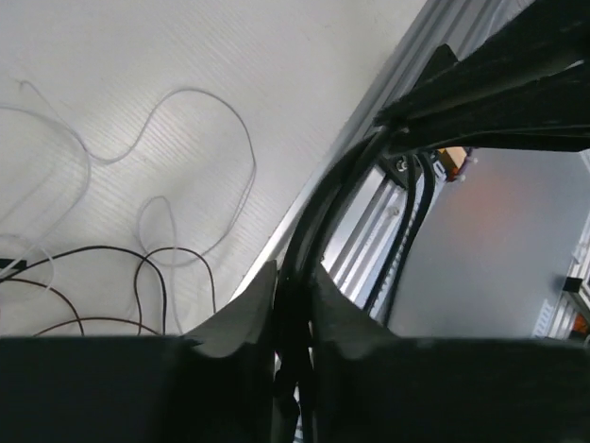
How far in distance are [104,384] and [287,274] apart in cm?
8.2

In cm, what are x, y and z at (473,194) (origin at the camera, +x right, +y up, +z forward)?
(24.9, 3.8, 52.1)

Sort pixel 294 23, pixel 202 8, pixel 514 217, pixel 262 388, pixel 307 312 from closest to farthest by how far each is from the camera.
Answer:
pixel 262 388 → pixel 307 312 → pixel 202 8 → pixel 294 23 → pixel 514 217

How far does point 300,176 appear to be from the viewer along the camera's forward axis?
37.2 cm

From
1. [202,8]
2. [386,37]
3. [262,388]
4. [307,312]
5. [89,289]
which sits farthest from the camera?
[386,37]

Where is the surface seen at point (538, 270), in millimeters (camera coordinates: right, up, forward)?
(409, -83, 617)

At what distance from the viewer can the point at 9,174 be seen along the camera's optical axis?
9.95 inches

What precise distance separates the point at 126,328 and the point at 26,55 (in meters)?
0.213

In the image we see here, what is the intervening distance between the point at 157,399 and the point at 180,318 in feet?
1.003

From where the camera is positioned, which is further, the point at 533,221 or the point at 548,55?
the point at 533,221

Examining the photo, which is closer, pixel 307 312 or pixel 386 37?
pixel 307 312

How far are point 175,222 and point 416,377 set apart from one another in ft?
0.991

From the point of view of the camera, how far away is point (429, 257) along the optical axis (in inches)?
18.97

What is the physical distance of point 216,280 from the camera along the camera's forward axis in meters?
0.330

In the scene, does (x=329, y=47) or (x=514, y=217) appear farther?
(x=514, y=217)

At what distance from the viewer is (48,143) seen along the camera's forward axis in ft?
0.865

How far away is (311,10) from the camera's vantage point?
1.237 feet

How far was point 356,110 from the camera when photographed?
410 mm

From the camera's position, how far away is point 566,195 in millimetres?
669

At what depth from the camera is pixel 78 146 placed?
27.3 cm

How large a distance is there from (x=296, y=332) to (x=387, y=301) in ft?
1.155

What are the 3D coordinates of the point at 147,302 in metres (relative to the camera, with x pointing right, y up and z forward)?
(-0.124, -0.068, 0.300)

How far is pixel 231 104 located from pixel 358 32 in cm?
18.2
